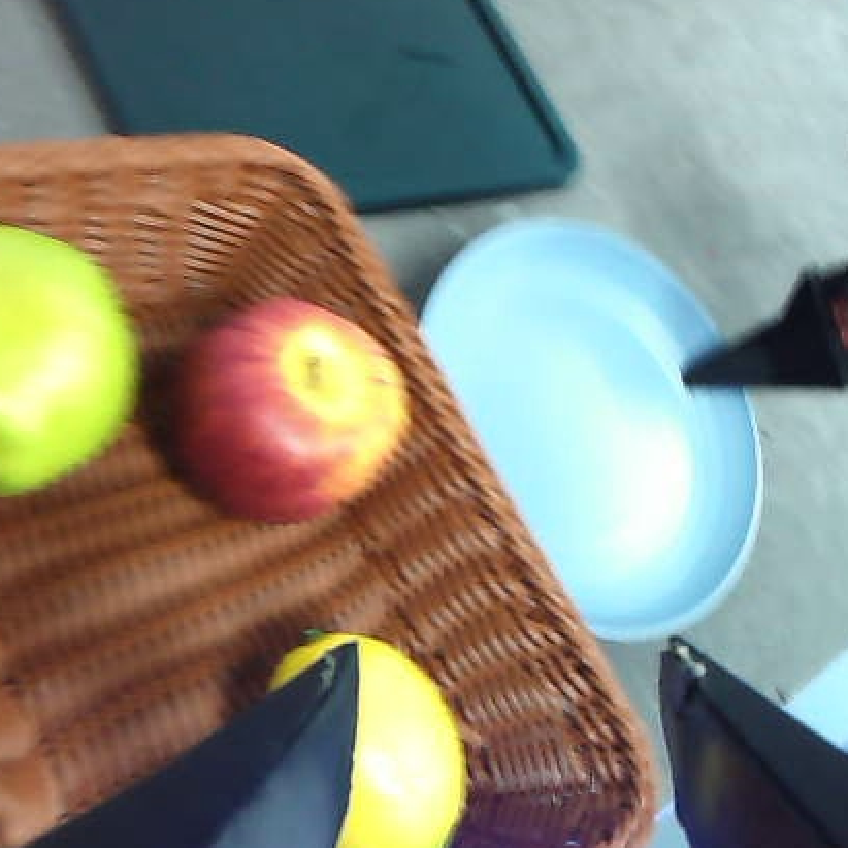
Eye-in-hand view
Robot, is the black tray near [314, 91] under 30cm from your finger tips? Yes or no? No.
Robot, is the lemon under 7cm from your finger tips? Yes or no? No.
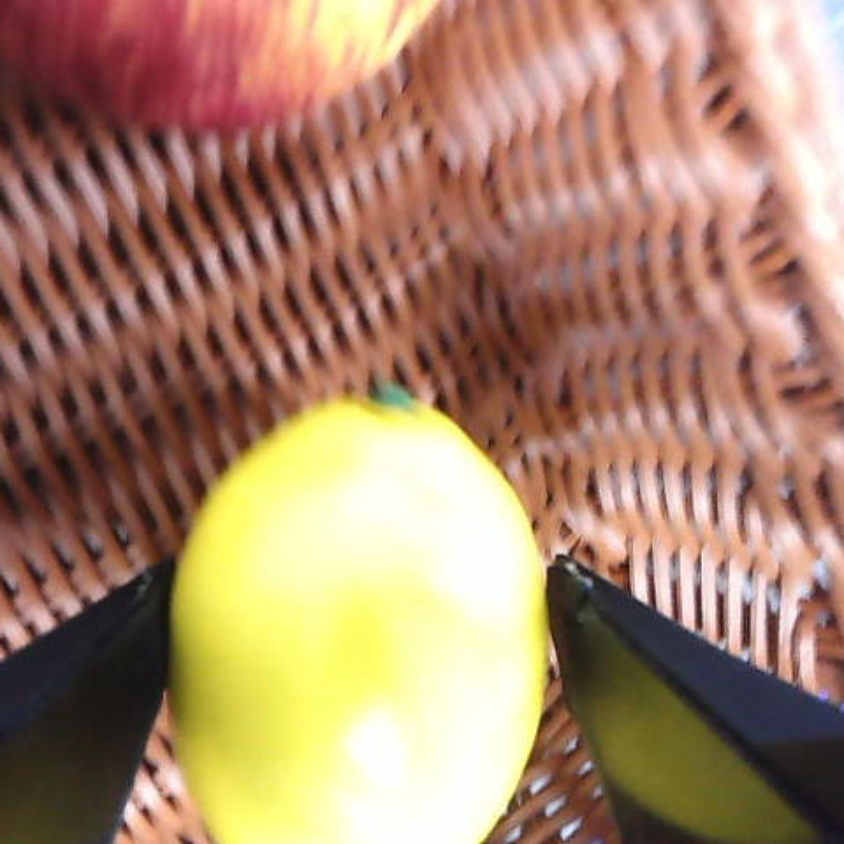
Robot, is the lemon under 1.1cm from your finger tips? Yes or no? No.
